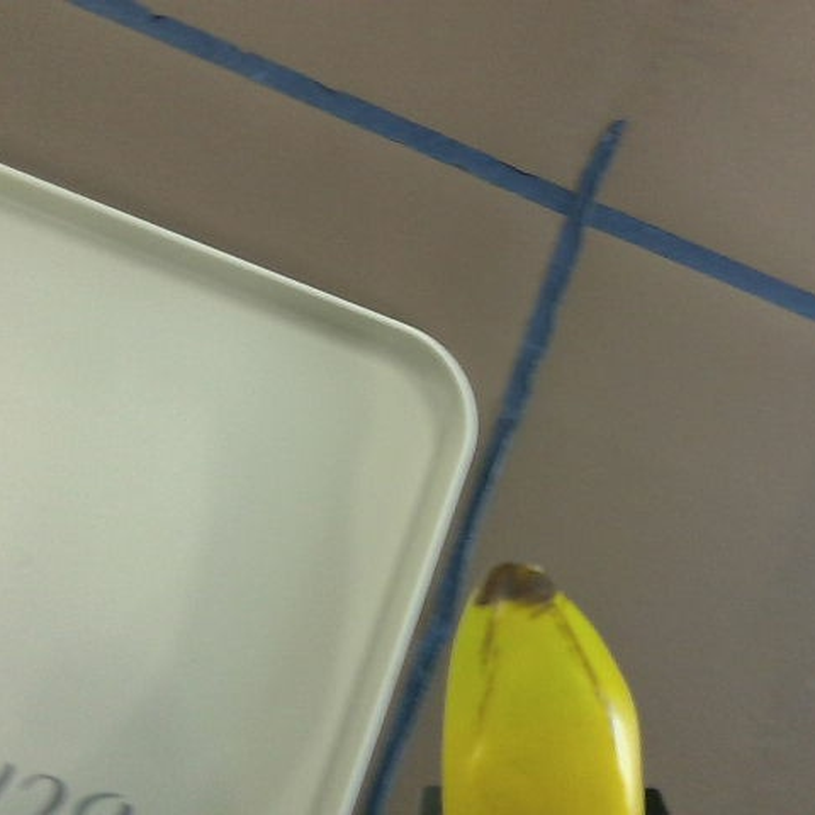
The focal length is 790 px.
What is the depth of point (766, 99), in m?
0.317
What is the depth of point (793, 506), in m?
0.306
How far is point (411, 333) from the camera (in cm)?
27.8
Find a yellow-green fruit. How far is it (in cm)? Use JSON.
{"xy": [540, 713], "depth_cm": 12.2}
